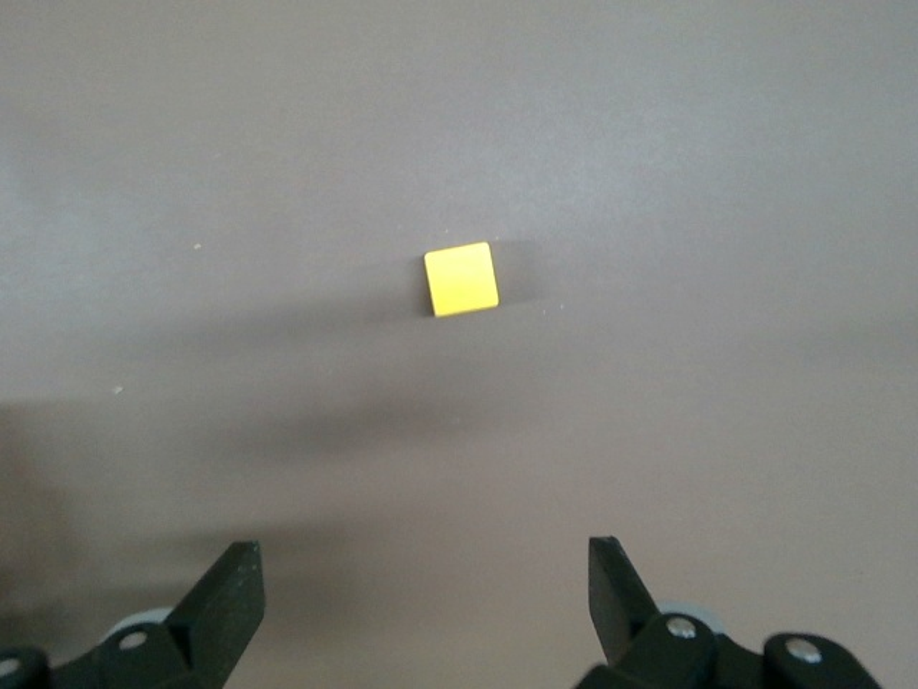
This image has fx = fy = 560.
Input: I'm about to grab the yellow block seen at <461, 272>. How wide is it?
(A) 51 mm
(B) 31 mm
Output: A
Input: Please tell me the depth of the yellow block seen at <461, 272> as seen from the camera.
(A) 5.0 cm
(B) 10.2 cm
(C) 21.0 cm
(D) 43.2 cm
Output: D
